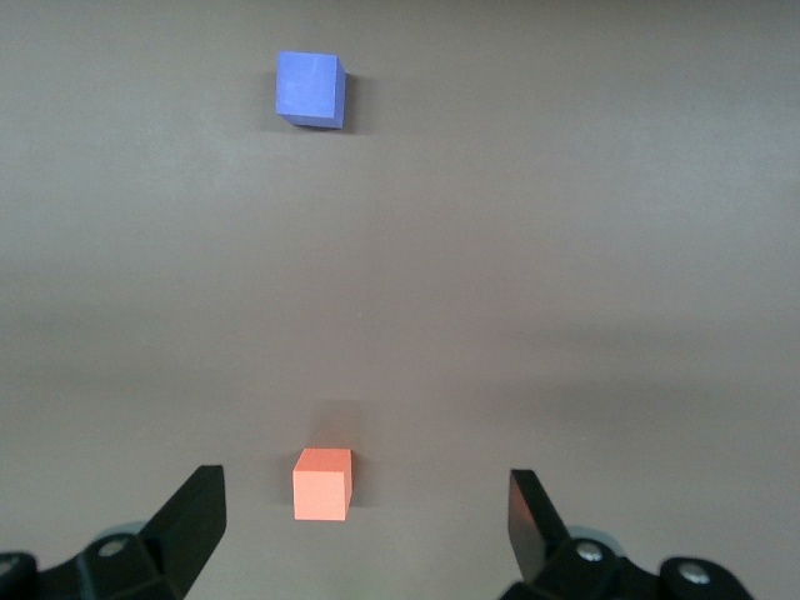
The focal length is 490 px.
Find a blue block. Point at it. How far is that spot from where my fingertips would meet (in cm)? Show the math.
Where the fingertips would meet: pixel (371, 478), depth ≈ 16.4 cm
Blue block: pixel (309, 94), depth ≈ 48.4 cm
Ahead = object depth − fingertip depth = 48.4 − 16.4 = 32.0 cm
Right of the fingertips ≈ -8.4 cm
Down from the fingertips ≈ -26.9 cm
Straight-line distance = √(ahead² + right² + down²) = √(32.0² + (-8.4)² + (-26.9)²) = 42.6 cm
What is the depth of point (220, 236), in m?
0.568
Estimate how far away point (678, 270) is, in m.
0.565
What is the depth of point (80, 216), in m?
0.566
